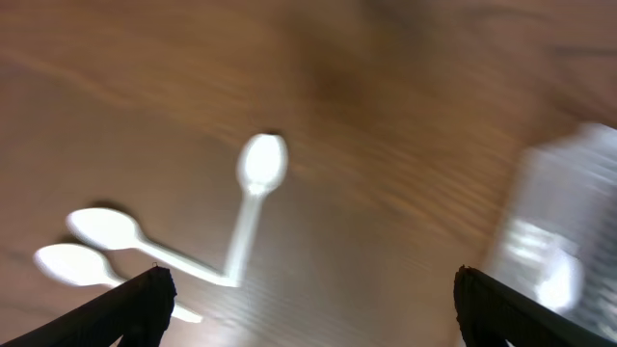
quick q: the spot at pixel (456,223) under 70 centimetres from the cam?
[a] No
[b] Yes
[b] Yes
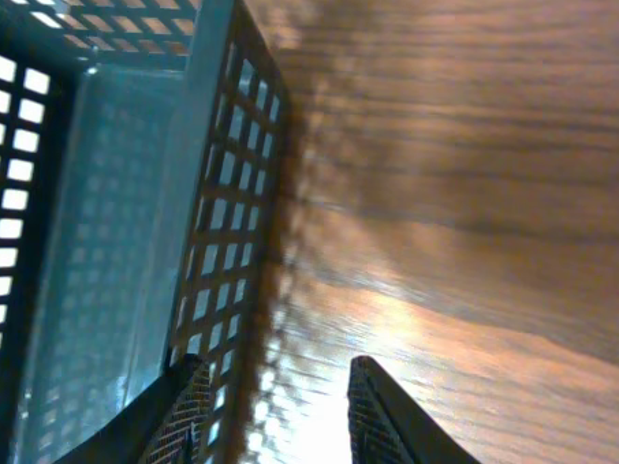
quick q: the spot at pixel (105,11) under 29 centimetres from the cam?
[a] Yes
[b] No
[a] Yes
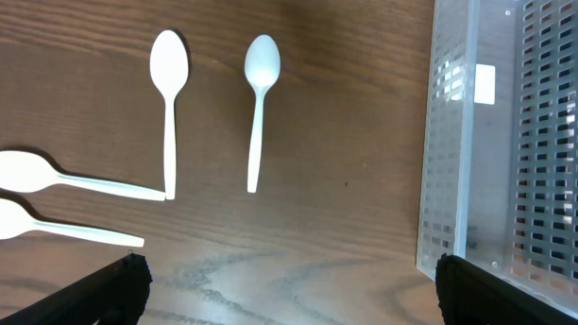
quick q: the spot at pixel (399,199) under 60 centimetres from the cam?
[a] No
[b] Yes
[b] Yes
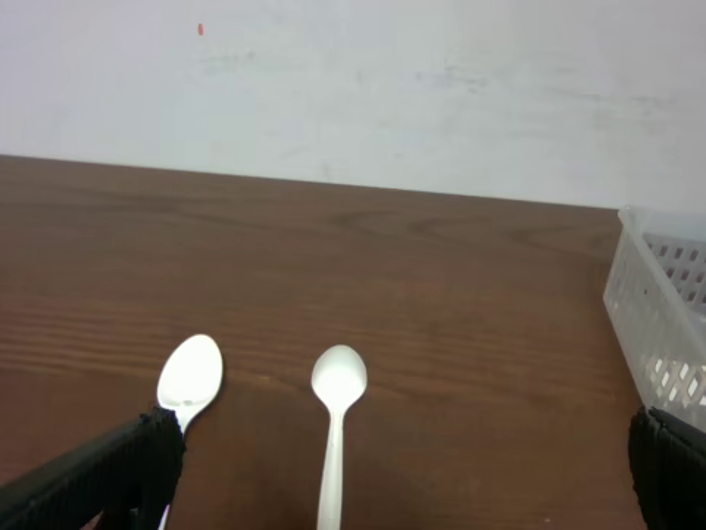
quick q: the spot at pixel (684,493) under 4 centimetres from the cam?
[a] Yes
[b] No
[b] No
